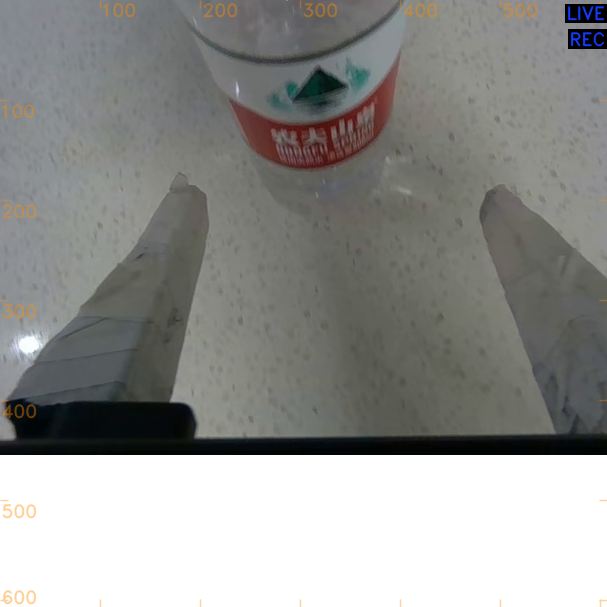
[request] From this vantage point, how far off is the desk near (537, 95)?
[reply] Around 21.2 cm.
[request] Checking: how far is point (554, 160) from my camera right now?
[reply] 20.0 cm from the camera.
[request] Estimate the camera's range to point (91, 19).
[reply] The depth is 25.9 cm.
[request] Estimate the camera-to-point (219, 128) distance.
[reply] Looks like 22.6 cm.
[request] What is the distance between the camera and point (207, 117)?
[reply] 22.9 cm, roughly.
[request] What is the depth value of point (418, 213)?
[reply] Roughly 20.0 cm.
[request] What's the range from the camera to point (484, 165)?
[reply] That's 20.4 cm.
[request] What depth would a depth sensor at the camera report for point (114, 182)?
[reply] It's 22.3 cm away.
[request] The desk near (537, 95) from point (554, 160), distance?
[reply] Around 3.9 cm.
